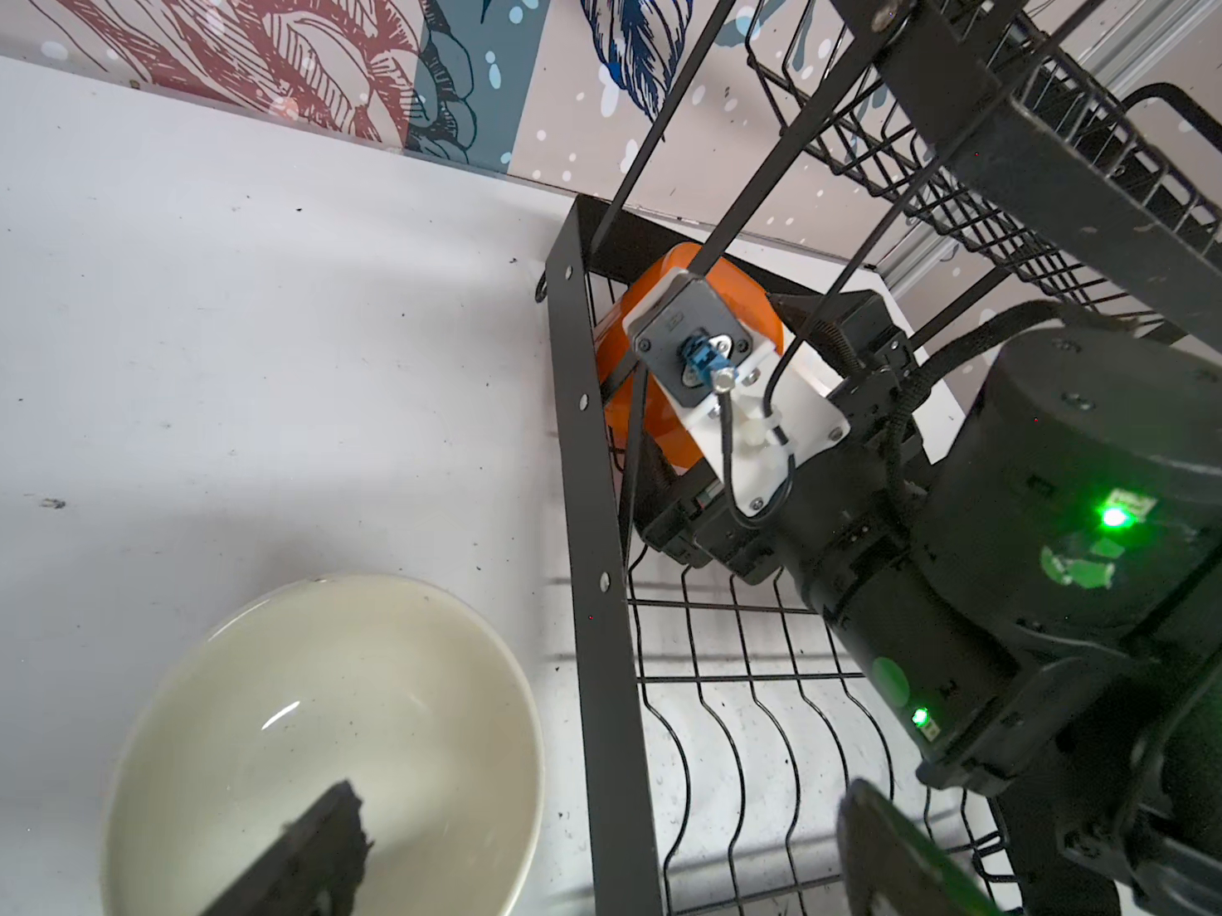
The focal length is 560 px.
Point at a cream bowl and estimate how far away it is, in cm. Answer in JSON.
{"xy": [320, 706], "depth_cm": 20.7}
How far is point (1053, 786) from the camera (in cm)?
17.6
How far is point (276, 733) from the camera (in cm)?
19.7
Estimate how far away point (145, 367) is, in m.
0.26
